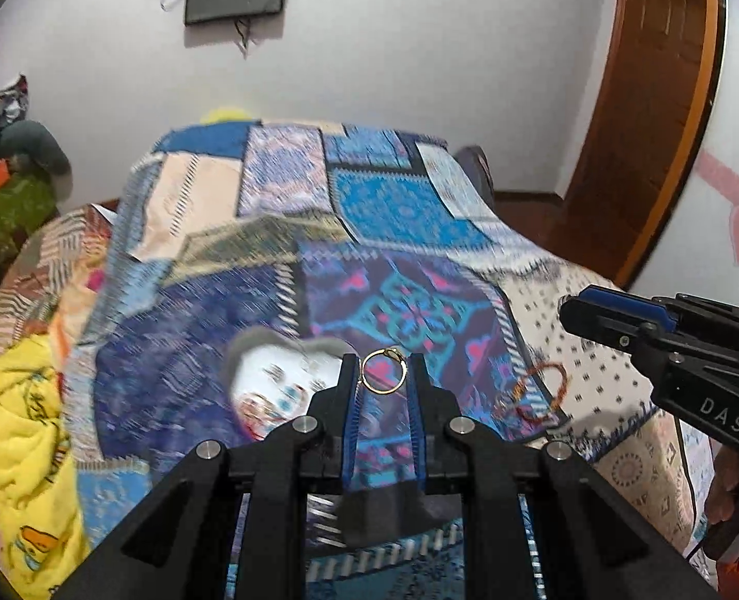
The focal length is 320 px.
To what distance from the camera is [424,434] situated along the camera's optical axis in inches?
3.03

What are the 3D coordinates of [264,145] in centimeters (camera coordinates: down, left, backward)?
(-32.8, 23.1, -59.8)

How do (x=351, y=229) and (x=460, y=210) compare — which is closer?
(x=351, y=229)

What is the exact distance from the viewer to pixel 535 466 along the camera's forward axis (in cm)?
6.3

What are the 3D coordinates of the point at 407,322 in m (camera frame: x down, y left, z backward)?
(0.019, -0.032, -0.269)

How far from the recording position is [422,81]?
1.200 metres

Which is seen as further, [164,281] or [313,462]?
[164,281]

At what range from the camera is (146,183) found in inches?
17.24

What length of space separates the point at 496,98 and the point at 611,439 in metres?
1.705

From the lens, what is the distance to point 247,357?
21.7 cm

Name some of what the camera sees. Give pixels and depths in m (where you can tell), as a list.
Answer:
- patchwork bedspread (400, 210): 0.559 m
- gold ring (383, 373)

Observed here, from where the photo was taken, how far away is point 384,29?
980 millimetres

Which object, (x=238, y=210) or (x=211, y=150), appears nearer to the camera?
(x=238, y=210)

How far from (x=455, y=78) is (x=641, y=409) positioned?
1.558 m

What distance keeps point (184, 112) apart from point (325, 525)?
1458 mm

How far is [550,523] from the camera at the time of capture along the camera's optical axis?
1.92 inches

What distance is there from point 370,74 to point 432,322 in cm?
131.2

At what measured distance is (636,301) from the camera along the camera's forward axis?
12.3cm
